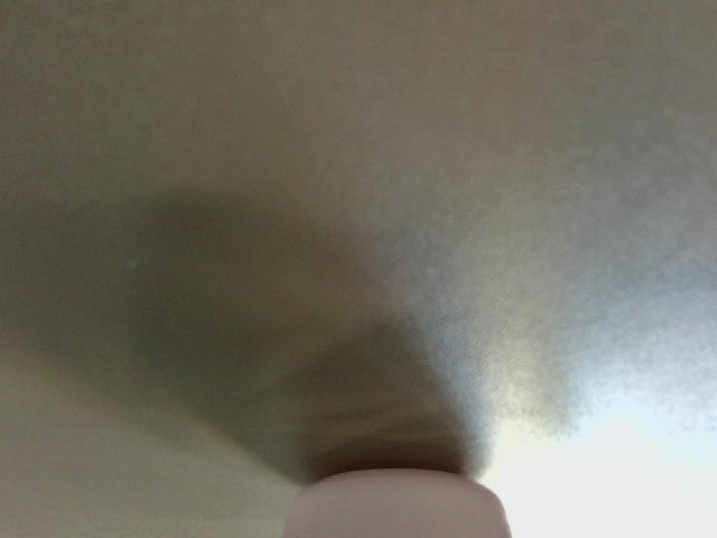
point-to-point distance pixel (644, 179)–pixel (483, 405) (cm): 6
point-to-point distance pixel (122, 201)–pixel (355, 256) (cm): 3
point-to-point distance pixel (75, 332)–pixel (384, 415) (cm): 6
